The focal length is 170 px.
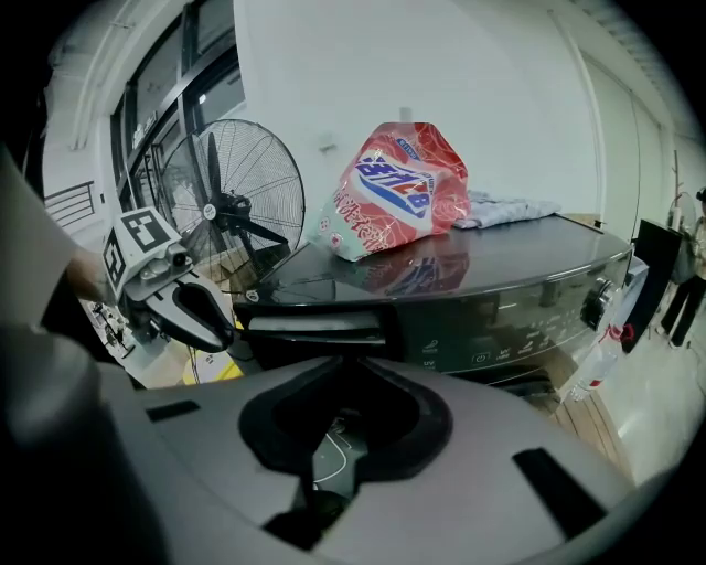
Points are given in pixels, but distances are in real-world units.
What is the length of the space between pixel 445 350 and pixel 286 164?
2.404 feet

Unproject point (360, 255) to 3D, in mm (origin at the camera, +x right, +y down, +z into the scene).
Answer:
(10, -28, 215)

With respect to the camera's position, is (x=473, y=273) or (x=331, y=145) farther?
(x=331, y=145)

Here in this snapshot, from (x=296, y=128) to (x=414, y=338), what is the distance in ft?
3.307

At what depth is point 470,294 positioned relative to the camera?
11.1 centimetres

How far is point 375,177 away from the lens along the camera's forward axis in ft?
0.723

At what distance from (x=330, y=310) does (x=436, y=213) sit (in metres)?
0.218

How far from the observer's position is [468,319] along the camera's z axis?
0.118m

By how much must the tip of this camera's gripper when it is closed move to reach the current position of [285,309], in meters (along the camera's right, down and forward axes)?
(-0.066, -0.018, 0.063)

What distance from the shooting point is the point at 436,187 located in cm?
21.7

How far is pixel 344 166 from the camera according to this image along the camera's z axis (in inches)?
28.34

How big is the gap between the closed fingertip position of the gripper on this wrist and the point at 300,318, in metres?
0.075

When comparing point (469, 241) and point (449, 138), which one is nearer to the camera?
point (469, 241)

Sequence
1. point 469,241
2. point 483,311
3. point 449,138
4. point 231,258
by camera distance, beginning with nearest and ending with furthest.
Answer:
point 483,311 → point 469,241 → point 449,138 → point 231,258

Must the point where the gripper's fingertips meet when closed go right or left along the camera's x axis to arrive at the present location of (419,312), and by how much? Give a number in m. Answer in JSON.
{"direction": "right", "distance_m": 0.061}

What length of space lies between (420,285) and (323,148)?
0.865 metres

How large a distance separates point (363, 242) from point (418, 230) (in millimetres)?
83

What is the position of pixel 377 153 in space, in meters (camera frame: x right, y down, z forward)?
(0.039, -0.190, 0.220)

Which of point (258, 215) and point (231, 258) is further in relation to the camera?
point (231, 258)

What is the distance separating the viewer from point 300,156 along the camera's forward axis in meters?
0.717

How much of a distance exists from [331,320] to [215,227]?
0.798 m

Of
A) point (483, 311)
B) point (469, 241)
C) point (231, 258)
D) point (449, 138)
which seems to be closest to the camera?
point (483, 311)

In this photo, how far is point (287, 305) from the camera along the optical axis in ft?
0.547

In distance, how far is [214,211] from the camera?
1.709 feet

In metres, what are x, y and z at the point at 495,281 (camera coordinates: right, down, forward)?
(0.115, 0.004, 0.109)

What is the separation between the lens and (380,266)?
19.2 centimetres
